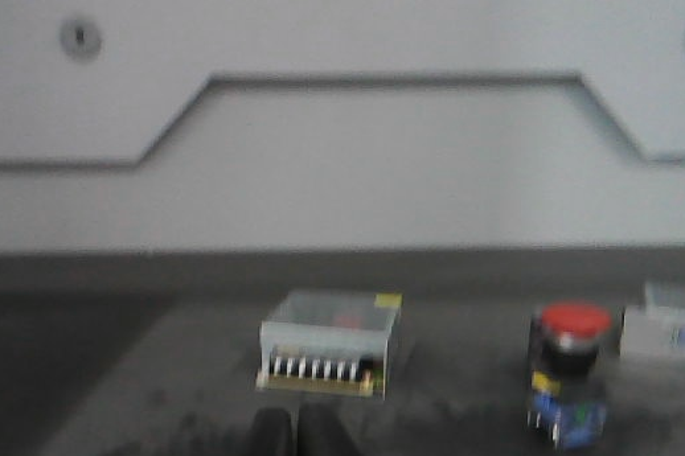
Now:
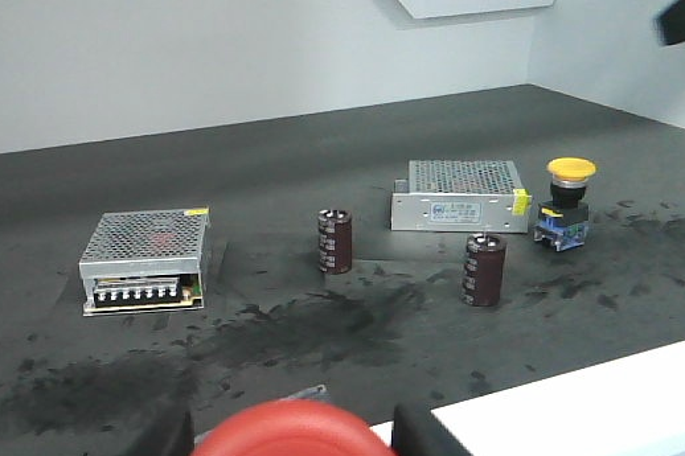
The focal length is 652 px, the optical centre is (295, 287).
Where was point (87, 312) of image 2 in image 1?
[259, 387]
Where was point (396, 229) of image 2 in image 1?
[626, 356]
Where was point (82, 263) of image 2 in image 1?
[264, 324]
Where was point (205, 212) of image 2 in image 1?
[397, 300]
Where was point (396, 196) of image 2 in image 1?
[627, 316]
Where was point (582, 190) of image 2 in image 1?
out of view
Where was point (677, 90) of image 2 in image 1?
out of view
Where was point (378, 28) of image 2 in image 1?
[602, 166]
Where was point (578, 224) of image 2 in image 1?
out of view
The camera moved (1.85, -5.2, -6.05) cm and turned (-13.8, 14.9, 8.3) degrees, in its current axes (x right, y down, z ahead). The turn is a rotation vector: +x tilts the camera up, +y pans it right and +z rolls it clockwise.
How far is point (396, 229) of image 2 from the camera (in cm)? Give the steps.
Same point in image 1: (626, 356)
Lens distortion: small
Corrected for the turn = (626, 356) rotated by (13.8, -14.9, -8.3) degrees = (431, 165)
Disparity in y = 165 - 229 = -64 px
Pixels from centre = 165 - 287 = -122 px
Depth = (focal length * move down - pixels from centre * move ahead) / disparity = (652 * (-5.2) - (-122) * (-6.05)) / (-64) = (-3390.4 - 738.1) / (-64) = -4128.5 / (-64) = 64.5 cm
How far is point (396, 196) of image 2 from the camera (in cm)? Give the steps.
Same point in image 1: (627, 316)
Lens distortion: small
Corrected for the turn = (627, 316) rotated by (13.8, -14.9, -8.3) degrees = (430, 128)
Disparity in y = 128 - 196 = -68 px
Pixels from centre = 128 - 287 = -159 px
Depth = (focal length * move down - pixels from centre * move ahead) / disparity = (652 * (-5.2) - (-159) * (-6.05)) / (-68) = (-3390.4 - 961.95) / (-68) = -4352.35 / (-68) = 64.0 cm
